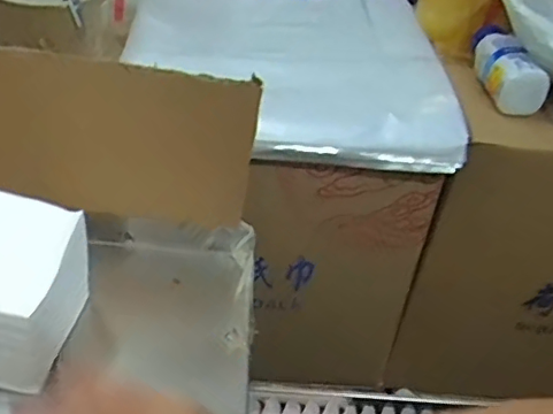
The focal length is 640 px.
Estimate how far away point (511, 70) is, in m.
0.652
